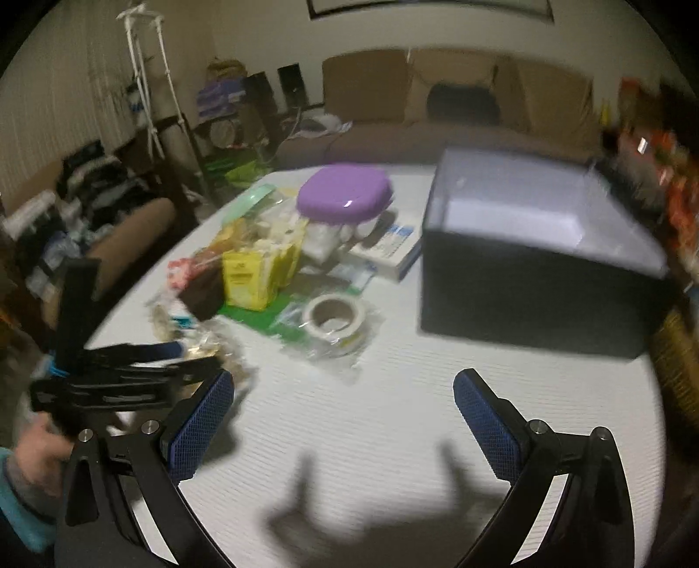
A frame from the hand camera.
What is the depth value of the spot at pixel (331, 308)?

11.0 inches.

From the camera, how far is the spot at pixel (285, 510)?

6.0 inches.

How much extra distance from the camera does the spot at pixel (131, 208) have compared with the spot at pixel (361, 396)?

23.0 inches.

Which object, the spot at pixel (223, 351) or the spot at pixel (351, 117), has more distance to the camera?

The spot at pixel (351, 117).

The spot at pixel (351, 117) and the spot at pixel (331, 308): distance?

60.9 inches.

